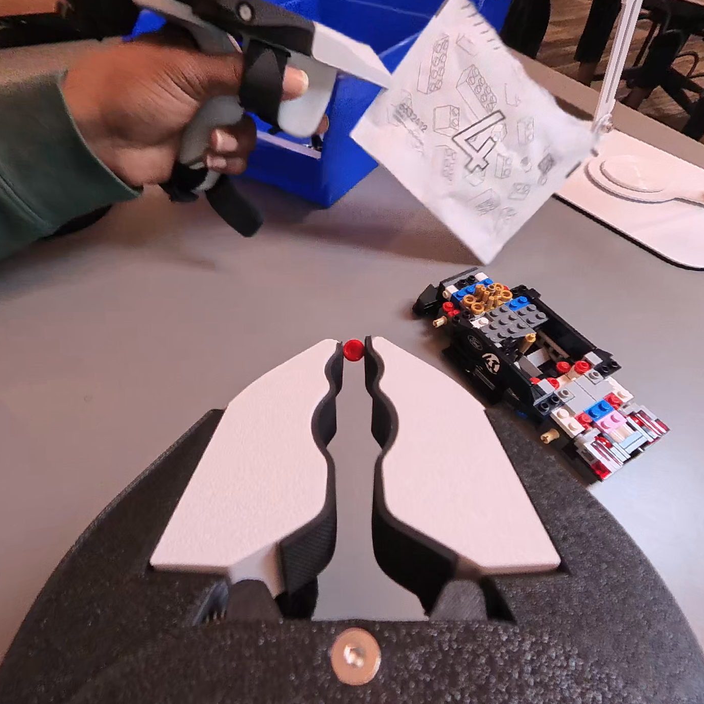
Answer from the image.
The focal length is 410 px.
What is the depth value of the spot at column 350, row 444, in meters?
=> Estimated at 0.224 m.
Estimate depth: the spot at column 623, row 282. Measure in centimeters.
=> About 31.5 cm from the camera.
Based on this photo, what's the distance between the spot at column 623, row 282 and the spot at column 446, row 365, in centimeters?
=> Around 17.0 cm, point to point.
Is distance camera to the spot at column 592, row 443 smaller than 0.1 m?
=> no
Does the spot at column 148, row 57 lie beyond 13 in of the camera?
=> no
